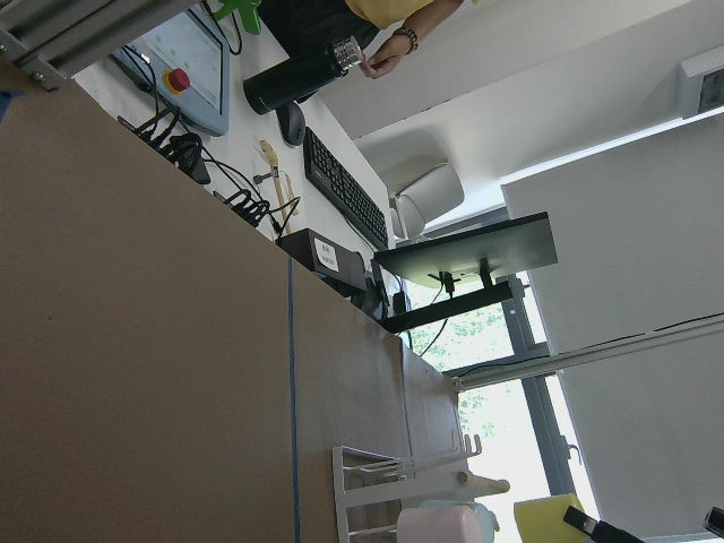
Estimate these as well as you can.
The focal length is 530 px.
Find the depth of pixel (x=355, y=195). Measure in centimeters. 136.3 centimeters
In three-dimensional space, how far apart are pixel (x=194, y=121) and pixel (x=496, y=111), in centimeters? 179.7 centimeters
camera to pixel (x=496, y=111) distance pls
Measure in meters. 2.288 meters
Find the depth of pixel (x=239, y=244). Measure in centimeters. 62.9 centimeters
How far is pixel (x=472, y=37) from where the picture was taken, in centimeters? 212.4 centimeters
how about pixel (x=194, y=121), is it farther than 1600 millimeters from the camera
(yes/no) No
